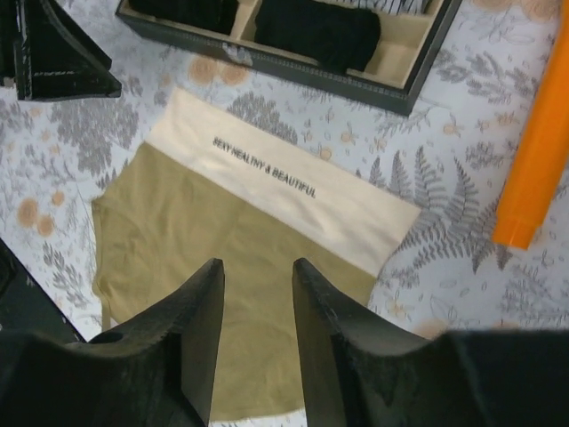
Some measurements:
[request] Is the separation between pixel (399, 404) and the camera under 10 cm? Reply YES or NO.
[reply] YES
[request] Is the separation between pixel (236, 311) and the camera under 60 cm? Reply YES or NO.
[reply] YES
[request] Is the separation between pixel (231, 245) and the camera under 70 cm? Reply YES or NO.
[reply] YES
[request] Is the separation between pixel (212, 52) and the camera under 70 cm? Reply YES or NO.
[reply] YES
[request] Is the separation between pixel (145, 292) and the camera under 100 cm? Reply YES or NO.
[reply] YES
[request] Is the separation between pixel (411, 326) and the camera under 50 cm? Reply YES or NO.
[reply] YES
